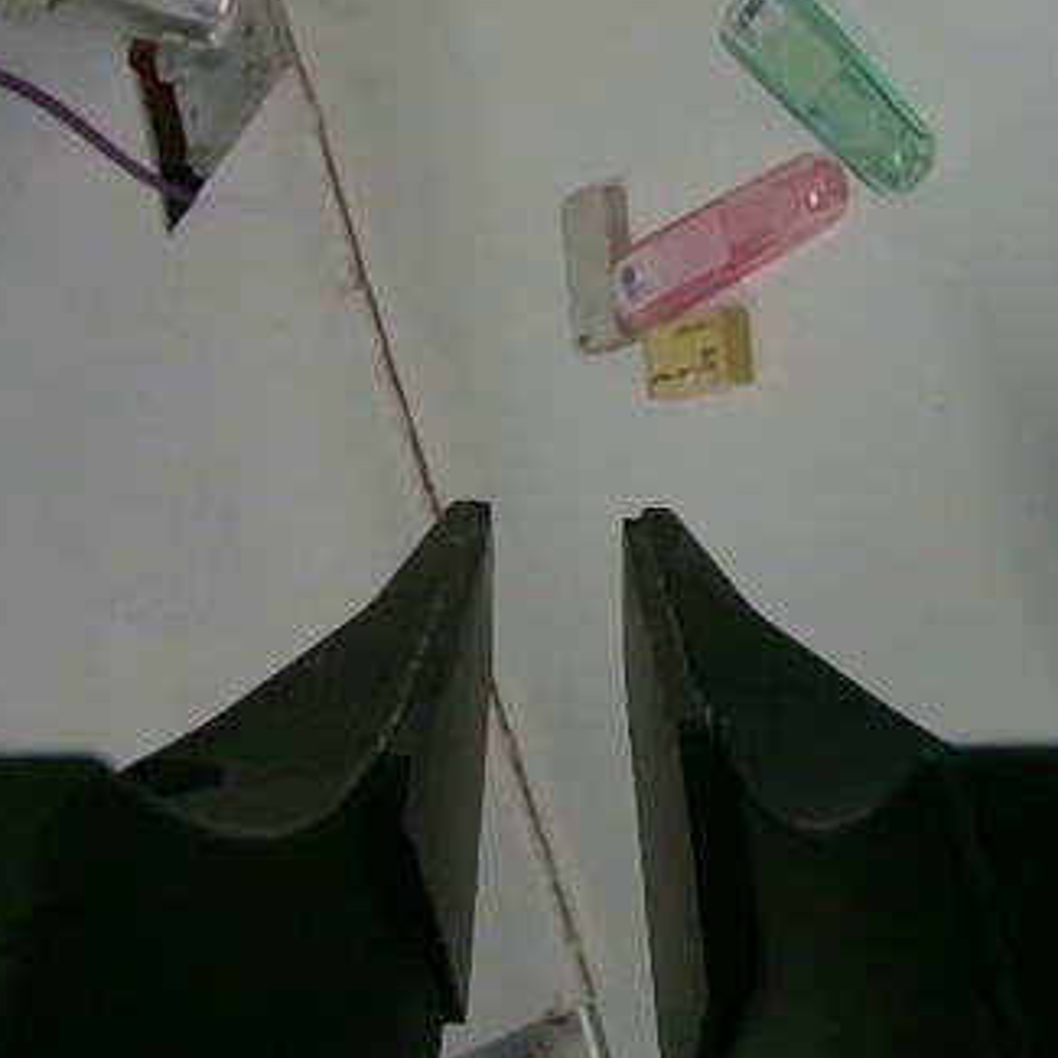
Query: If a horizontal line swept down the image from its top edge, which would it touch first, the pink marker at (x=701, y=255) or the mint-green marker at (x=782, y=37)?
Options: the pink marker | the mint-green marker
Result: the mint-green marker
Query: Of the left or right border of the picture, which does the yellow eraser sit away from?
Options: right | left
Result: left
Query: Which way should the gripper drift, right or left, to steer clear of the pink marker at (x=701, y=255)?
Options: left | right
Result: left
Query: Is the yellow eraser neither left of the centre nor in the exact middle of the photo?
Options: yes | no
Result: yes
